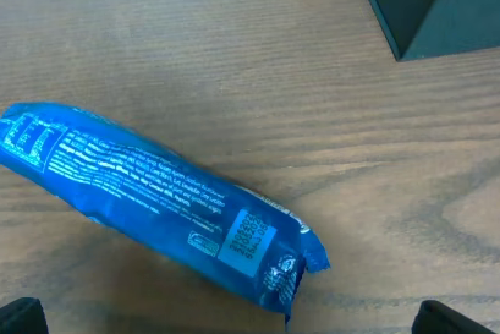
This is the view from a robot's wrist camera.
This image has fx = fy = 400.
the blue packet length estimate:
154 mm
